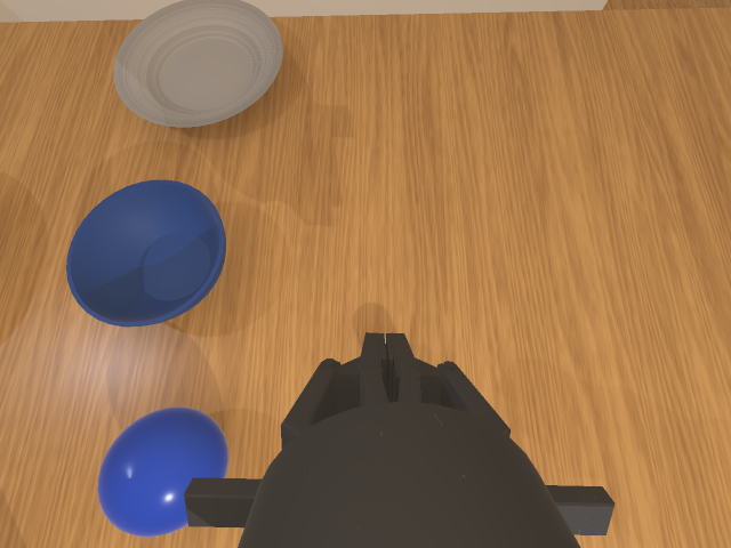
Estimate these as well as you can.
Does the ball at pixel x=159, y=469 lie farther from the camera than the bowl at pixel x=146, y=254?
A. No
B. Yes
A
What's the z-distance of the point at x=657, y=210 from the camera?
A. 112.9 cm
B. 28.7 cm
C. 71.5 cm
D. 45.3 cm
B
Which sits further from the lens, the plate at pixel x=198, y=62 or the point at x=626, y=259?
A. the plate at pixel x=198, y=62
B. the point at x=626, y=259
A
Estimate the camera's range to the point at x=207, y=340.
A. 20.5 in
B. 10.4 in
B
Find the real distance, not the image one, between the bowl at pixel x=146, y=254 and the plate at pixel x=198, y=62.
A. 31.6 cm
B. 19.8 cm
B
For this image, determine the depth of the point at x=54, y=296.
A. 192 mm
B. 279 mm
B
